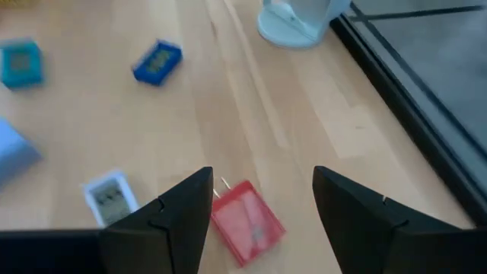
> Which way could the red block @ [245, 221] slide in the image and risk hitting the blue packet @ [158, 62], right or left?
left
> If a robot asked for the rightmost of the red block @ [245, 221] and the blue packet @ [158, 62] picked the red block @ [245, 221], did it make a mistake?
no
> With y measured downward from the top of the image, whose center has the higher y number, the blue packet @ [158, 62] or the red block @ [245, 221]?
the red block
